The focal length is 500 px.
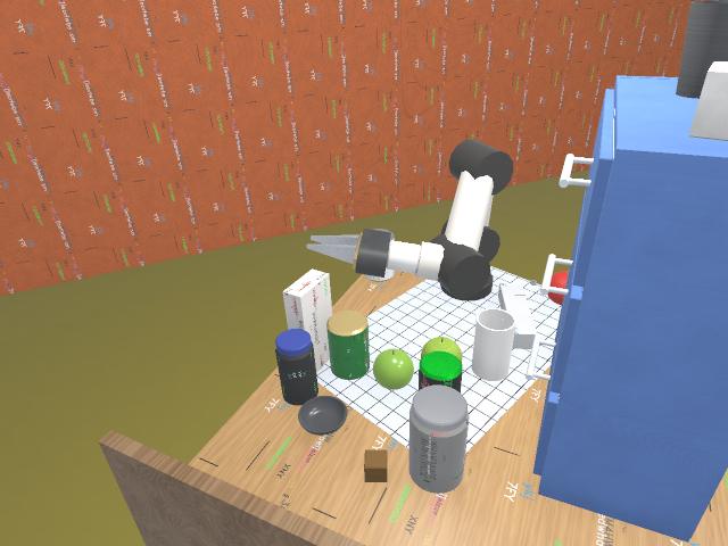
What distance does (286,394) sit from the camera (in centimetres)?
84.7

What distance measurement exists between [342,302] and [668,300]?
72.7 cm

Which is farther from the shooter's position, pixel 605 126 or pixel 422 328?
pixel 422 328

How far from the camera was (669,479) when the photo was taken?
0.595 meters

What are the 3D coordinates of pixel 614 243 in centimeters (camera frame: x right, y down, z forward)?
(24.6, -2.8, 48.5)

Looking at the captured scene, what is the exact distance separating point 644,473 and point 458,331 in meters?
0.456

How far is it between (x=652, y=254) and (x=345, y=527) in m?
0.506

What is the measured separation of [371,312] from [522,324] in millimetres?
318

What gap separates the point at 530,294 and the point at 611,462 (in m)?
0.547

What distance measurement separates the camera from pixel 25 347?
2424mm

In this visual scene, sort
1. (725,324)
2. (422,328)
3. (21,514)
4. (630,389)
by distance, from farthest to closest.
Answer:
(21,514), (422,328), (630,389), (725,324)

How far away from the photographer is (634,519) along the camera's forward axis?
2.124ft

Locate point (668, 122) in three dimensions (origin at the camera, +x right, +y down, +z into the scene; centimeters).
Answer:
(31.6, -15.7, 51.4)

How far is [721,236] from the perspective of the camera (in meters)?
0.444

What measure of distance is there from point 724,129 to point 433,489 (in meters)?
0.548

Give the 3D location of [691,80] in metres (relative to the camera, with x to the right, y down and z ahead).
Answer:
(0.392, -0.231, 0.594)

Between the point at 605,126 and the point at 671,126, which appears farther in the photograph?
the point at 605,126

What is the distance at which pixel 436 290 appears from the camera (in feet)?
3.782

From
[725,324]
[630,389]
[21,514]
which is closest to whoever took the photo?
[725,324]

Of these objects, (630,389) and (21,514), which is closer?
(630,389)

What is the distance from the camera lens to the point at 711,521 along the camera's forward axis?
2.142 ft

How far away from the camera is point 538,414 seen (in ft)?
2.693

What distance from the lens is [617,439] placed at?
0.597 m
